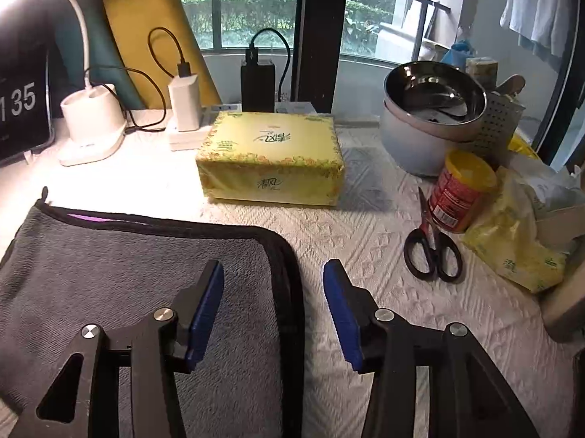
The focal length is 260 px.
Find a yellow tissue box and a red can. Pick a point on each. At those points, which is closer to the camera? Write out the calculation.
Yellow tissue box: pixel (273, 154), depth ≈ 20.4 cm
Red can: pixel (462, 192), depth ≈ 18.2 cm
Comparison: 18.2 < 20.4
Answer: red can
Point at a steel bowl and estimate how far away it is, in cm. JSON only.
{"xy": [432, 95], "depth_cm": 23.9}
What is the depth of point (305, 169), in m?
0.202
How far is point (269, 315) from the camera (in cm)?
14.8
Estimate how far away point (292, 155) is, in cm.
20.4
